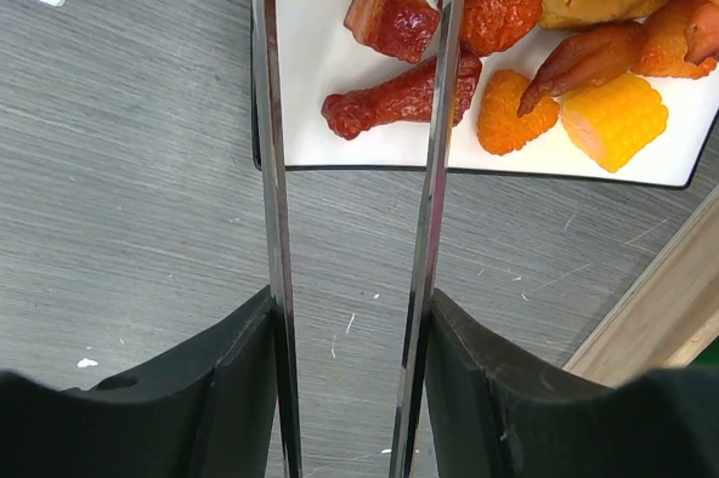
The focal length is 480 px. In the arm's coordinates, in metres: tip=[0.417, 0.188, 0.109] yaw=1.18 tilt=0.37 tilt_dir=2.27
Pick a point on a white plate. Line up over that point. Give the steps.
White plate: at (323, 61)
Where the gripper would land: (319, 174)
Error right in the image ≈ 0.001 m
Error up in the image ≈ 0.057 m
Image right, in the arm's axes = (cos(yaw), sin(yaw)) = (cos(1.18), sin(1.18)) = (0.381, 0.925)
Image up, in the arm's axes = (-sin(yaw), cos(yaw)) = (-0.925, 0.381)
Move = error right * image right + error up * image up = 0.001 * (0.381, 0.925) + 0.057 * (-0.925, 0.381) = (-0.052, 0.023) m
New position = tip + move = (0.417, 0.188) + (-0.052, 0.023) = (0.365, 0.211) m
Distance to move = sqrt((-0.052)^2 + 0.023^2) = 0.057 m
Already lined up (within 0.02 m)? 0.057 >= 0.02, so no
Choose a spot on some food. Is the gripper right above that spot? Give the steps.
Food: at (504, 134)
Where the gripper would land: (319, 174)
Error right in the image ≈ 0.075 m
Error up in the image ≈ 0.027 m
Image right, in the arm's axes = (cos(yaw), sin(yaw)) = (cos(1.18), sin(1.18)) = (0.381, 0.925)
Image up, in the arm's axes = (-sin(yaw), cos(yaw)) = (-0.925, 0.381)
Move = error right * image right + error up * image up = 0.075 * (0.381, 0.925) + 0.027 * (-0.925, 0.381) = (0.004, 0.080) m
New position = tip + move = (0.417, 0.188) + (0.004, 0.080) = (0.421, 0.268) m
Distance to move = sqrt(0.004^2 + 0.080^2) = 0.080 m
Lined up (within 0.02 m)? 0.080 >= 0.02, so no
